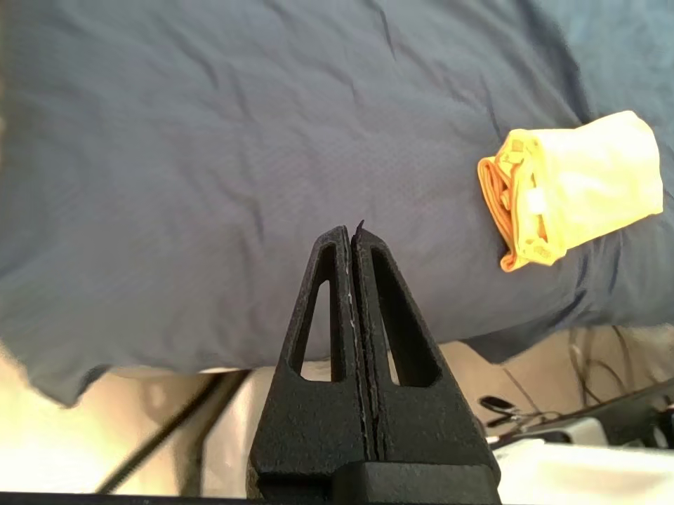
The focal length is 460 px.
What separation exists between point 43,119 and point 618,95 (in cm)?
73.8

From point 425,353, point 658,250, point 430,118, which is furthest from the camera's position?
point 658,250

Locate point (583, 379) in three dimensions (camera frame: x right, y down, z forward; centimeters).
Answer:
(60.2, 31.1, 115.1)

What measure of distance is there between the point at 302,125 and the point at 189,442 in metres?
0.639

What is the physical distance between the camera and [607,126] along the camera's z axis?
57.8 centimetres

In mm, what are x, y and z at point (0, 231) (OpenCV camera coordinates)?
(-258, -16, 333)

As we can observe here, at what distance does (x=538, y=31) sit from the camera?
0.641 m

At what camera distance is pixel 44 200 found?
1.098 ft

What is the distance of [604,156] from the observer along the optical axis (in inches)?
21.71

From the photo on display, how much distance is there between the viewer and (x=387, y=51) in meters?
0.509

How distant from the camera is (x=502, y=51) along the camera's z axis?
0.600 metres

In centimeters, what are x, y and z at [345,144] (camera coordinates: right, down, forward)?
(0.7, -10.5, 45.0)

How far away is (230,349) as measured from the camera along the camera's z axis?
443 millimetres

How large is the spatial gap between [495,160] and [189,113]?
0.318 metres

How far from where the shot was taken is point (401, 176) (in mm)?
474

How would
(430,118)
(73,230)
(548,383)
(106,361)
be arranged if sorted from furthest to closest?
(548,383) → (430,118) → (106,361) → (73,230)

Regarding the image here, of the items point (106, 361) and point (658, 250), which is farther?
point (658, 250)

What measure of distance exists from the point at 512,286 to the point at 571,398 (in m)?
0.775

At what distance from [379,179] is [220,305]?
19.9cm

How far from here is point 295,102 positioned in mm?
437

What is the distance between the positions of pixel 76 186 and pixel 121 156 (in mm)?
41

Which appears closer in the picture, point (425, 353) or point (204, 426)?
point (425, 353)
